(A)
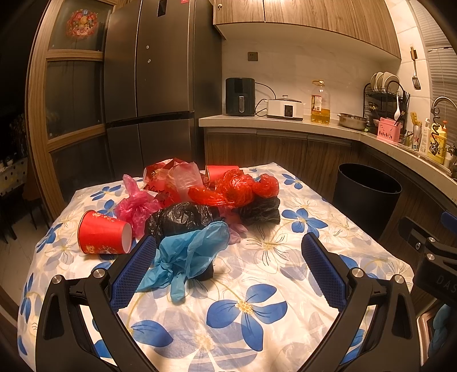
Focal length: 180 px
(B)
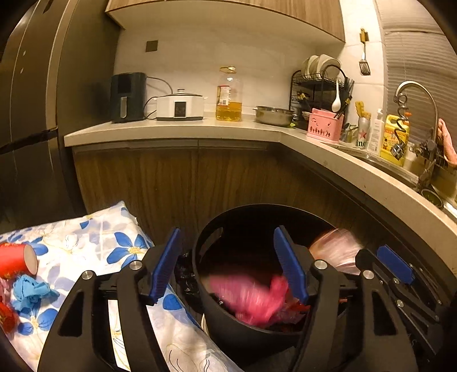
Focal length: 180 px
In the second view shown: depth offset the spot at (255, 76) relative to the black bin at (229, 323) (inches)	37.0
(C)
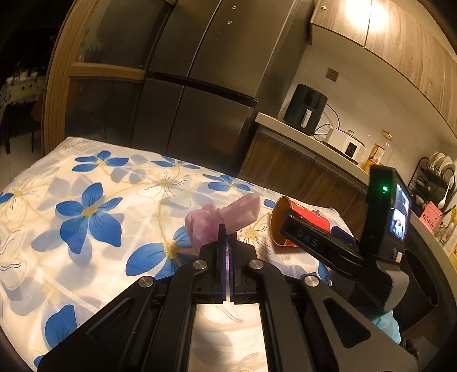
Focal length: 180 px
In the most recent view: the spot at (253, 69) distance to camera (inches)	23.8
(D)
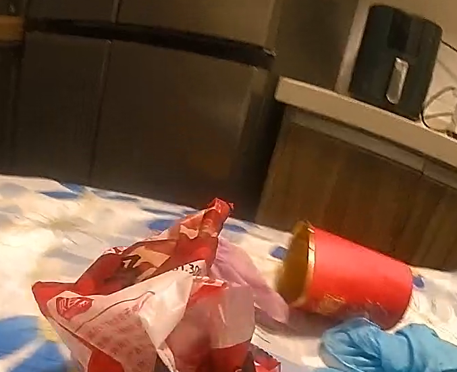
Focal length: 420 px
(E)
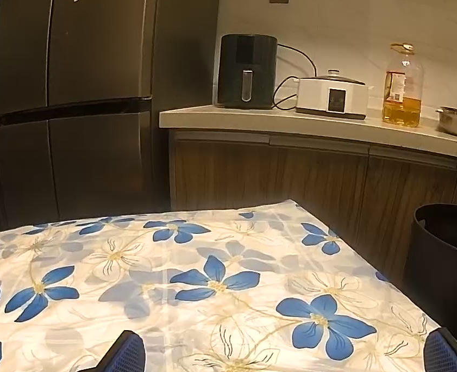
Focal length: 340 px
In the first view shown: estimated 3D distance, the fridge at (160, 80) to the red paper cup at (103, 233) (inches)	35.5
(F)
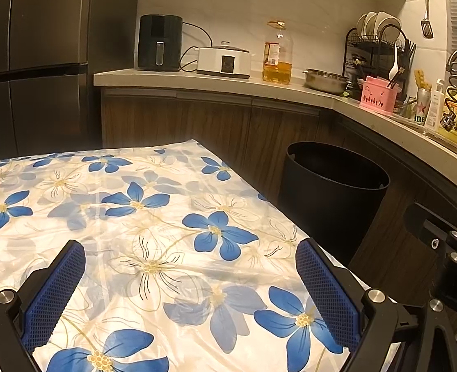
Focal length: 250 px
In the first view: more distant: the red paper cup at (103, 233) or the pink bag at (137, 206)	pink bag
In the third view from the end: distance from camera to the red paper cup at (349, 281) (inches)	9.8
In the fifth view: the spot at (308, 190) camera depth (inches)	39.0
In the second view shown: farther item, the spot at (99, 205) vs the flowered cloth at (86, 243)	spot at (99, 205)
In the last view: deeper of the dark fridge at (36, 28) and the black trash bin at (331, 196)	dark fridge
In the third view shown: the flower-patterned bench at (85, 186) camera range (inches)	7.3
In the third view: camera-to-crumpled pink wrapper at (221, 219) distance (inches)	4.7
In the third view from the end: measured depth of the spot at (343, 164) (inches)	33.7
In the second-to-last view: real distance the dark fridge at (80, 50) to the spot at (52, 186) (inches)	17.9
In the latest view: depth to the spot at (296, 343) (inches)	8.5
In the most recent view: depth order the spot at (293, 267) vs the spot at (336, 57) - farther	spot at (336, 57)
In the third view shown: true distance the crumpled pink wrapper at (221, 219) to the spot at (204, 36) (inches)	35.6
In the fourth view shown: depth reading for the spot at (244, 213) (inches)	37.4
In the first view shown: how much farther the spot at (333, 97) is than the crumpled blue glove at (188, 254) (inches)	39.3
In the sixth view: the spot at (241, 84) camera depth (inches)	35.5
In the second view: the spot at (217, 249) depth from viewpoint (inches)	11.0
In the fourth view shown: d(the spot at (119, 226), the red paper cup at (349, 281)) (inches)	7.5
